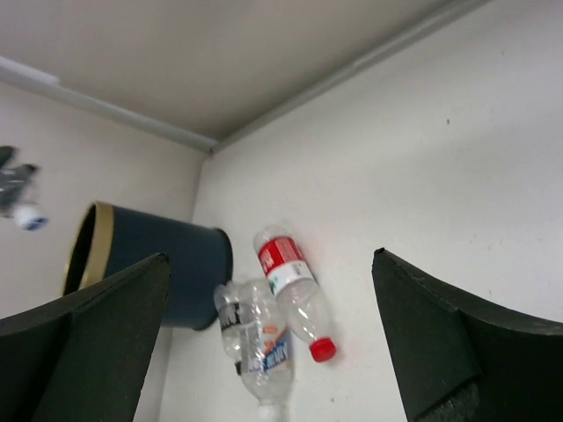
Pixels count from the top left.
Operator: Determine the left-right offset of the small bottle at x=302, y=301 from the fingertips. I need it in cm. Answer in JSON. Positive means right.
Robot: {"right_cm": 3.2}
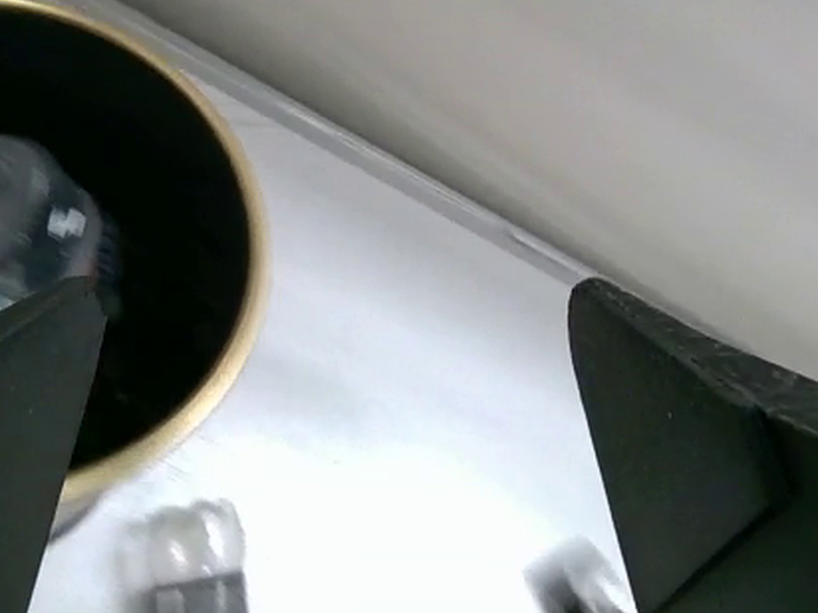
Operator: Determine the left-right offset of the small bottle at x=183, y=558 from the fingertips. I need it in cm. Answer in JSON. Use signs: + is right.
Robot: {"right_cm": -10.4}
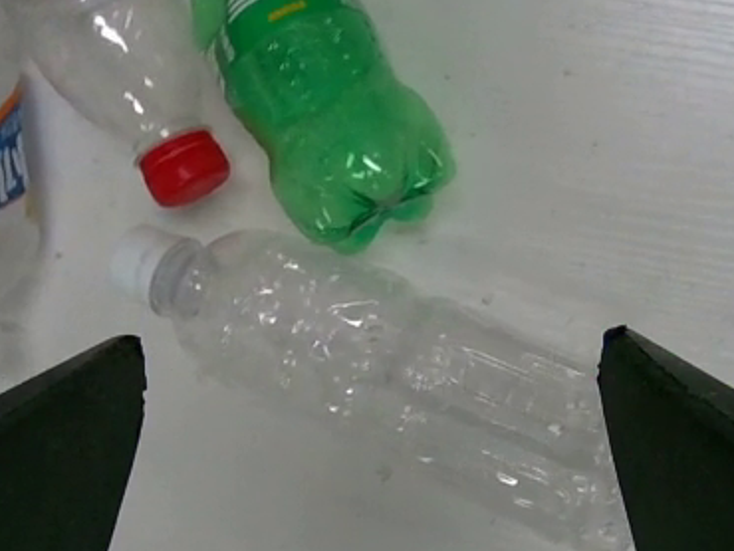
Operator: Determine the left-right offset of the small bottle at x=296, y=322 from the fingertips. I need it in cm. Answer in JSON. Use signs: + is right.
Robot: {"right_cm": -3.6}
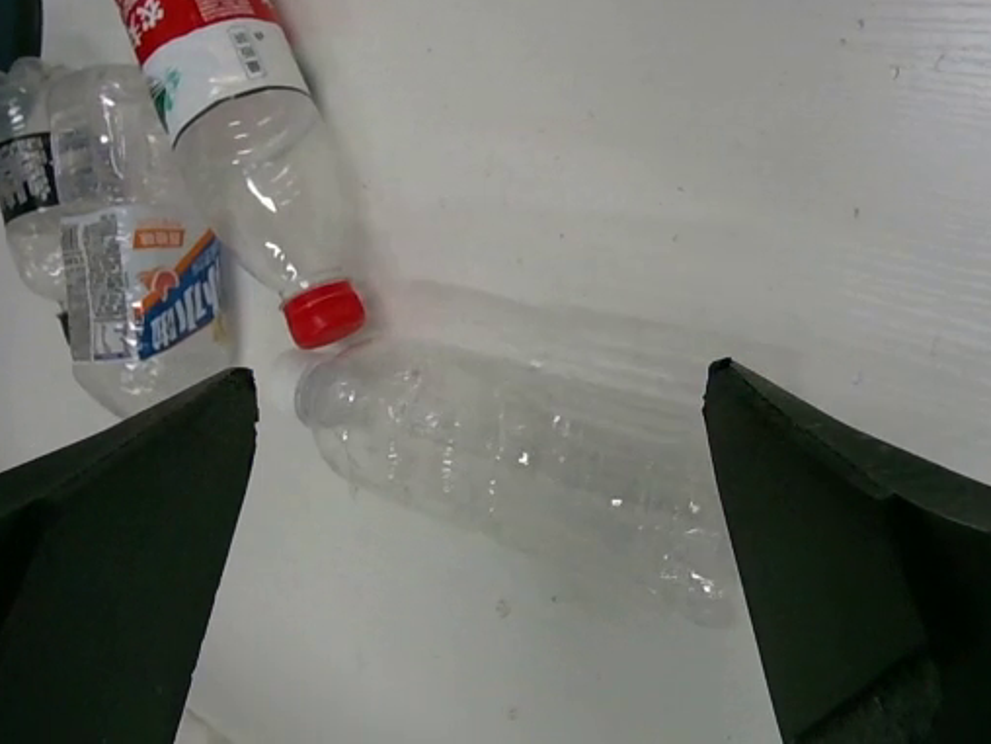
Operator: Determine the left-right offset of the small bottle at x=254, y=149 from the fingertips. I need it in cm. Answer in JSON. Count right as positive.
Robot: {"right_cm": -9.7}
